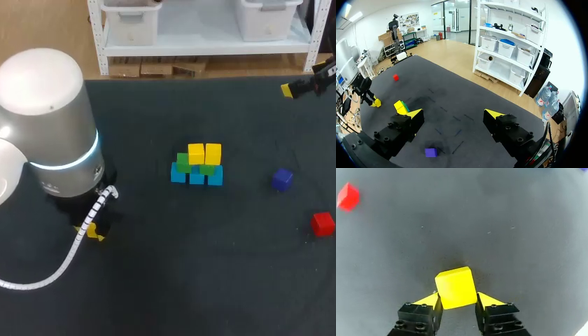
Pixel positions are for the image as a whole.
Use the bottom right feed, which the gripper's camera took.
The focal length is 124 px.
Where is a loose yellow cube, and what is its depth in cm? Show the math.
Pixel: (454, 287)
Edge pixels: (438, 292), (474, 284)
Apparent size = √((474 − 438)² + (292 − 284)²) = 37 px
True size ≈ 3.0 cm
Distance from the camera = focal length × true size / apparent size = 124 × 3.0 / 37 = 10.1 cm
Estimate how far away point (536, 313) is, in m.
0.12
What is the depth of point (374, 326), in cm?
12.0
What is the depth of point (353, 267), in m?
0.13
